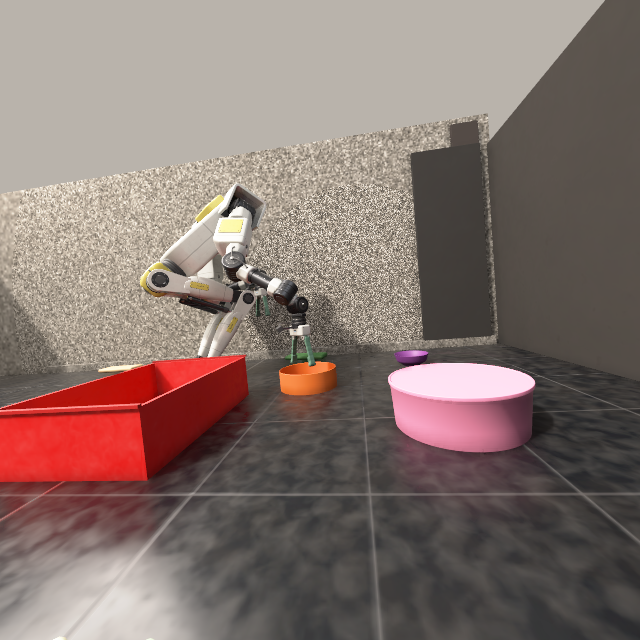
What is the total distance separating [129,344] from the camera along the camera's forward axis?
7.648ft

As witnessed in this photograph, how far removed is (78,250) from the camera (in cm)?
234.1

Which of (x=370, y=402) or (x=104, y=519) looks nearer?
(x=104, y=519)

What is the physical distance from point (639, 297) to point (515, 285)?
29.79 inches

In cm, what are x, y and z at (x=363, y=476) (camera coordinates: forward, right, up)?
(59.2, 9.1, -32.6)

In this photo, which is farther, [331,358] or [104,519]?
[331,358]

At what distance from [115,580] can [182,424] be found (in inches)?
15.95

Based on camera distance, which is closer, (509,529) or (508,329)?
(509,529)

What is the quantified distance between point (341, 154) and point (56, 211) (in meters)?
2.37

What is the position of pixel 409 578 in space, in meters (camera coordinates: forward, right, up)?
(0.367, 0.116, -0.334)

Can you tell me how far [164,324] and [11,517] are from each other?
1871mm

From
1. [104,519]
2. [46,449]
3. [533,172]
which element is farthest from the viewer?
[533,172]

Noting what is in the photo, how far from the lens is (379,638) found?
30.5 cm

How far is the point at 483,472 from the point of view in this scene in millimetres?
570

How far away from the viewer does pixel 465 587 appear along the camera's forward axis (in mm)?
350

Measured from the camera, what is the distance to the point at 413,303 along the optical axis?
2032 millimetres

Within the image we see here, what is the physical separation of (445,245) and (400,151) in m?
0.73

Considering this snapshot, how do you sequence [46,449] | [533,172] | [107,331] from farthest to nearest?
[107,331] > [533,172] > [46,449]

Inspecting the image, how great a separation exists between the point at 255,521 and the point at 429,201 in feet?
6.71

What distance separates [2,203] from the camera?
94.70 inches

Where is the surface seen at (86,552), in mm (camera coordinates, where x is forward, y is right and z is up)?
(457, -375, -373)

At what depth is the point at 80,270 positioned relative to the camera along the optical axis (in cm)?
234.9

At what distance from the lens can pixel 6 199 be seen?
7.868 feet
